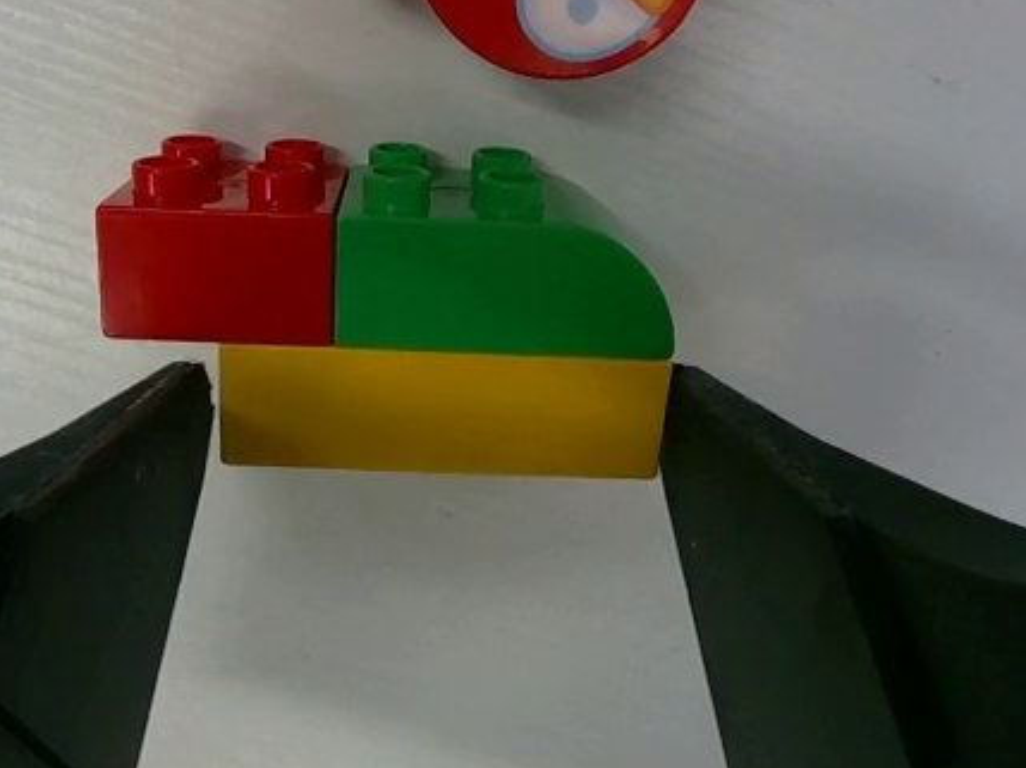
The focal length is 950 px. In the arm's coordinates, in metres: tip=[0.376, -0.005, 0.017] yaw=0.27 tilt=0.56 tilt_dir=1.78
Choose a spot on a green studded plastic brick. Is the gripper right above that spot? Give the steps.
Green studded plastic brick: pixel (486, 257)
Where the gripper would land: (427, 384)
Offset right in the picture ≈ 0.007 m
Offset up in the picture ≈ 0.026 m
Picture right, in the arm's axes = (cos(yaw), sin(yaw)) = (cos(0.27), sin(0.27)) = (0.964, 0.267)
Picture up, in the arm's axes = (-sin(yaw), cos(yaw)) = (-0.267, 0.964)
Move = offset right × picture right + offset up × picture up = 0.007 × (0.964, 0.267) + 0.026 × (-0.267, 0.964) = (0.000, 0.027) m
New position = tip + move = (0.376, -0.005) + (0.000, 0.027) = (0.376, 0.022) m
Distance to move = √(0.000² + 0.027²) = 0.027 m
Lined up (within 0.02 m)? 0.027 ≥ 0.02, so no
